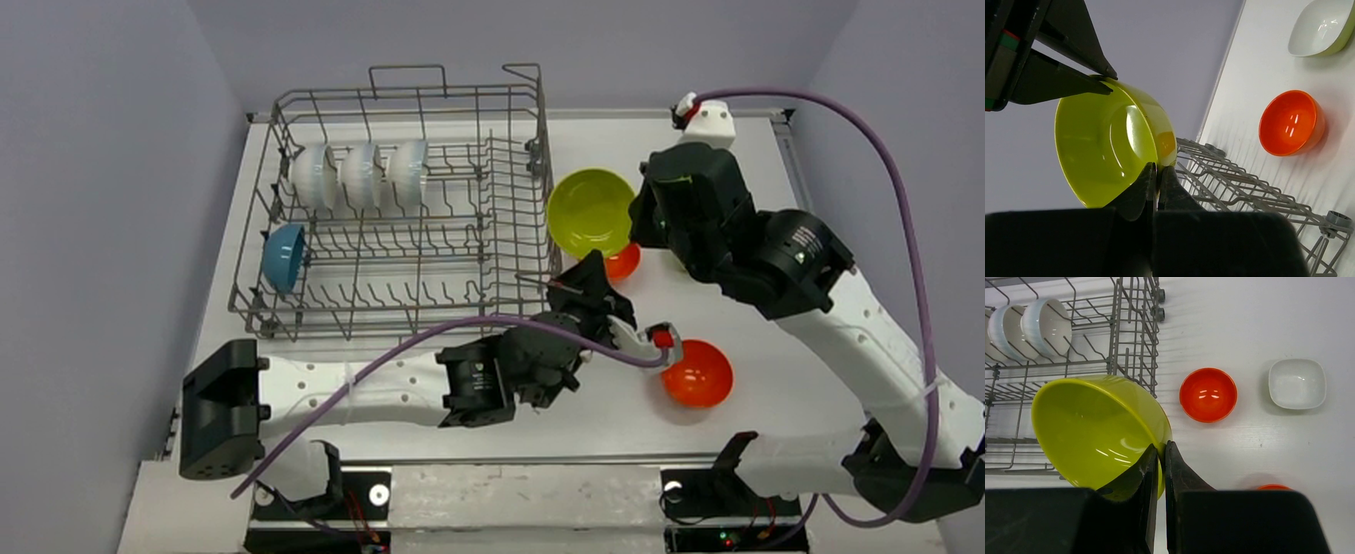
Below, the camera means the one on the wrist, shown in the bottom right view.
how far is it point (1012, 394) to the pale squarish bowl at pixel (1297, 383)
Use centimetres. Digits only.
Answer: 65.6
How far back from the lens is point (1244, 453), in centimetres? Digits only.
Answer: 46.6
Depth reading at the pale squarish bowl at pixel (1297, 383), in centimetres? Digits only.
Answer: 46.4
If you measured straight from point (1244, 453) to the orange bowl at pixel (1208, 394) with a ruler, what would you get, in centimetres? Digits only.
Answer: 14.0
